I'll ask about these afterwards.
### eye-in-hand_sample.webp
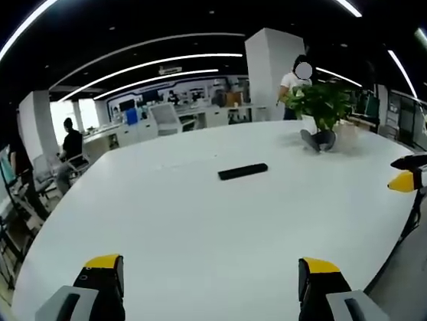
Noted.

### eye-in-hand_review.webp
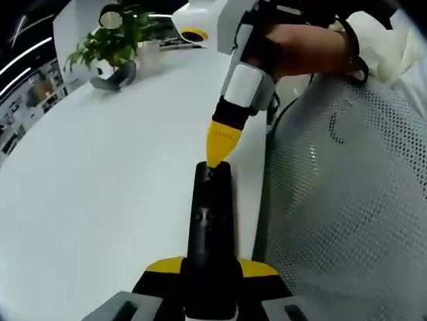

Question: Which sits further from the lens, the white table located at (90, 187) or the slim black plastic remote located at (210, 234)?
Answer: the white table

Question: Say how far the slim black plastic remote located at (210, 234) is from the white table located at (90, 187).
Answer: about 17.4 cm

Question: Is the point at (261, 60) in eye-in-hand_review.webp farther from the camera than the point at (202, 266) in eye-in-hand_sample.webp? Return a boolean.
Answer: false

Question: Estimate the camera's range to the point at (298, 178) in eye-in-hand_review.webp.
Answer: about 14.5 cm

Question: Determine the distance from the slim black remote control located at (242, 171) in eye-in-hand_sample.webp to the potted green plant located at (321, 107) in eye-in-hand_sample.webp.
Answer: about 47.4 cm

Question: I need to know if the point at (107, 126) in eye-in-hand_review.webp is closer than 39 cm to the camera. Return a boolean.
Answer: true

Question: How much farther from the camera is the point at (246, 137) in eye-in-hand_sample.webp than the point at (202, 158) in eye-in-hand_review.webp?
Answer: 61.3 cm

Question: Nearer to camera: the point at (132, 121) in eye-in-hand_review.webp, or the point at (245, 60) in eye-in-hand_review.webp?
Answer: the point at (245, 60) in eye-in-hand_review.webp

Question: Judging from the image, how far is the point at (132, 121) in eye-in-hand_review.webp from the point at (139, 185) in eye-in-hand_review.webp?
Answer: about 16.2 cm

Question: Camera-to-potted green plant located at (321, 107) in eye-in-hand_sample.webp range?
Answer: about 56.0 cm

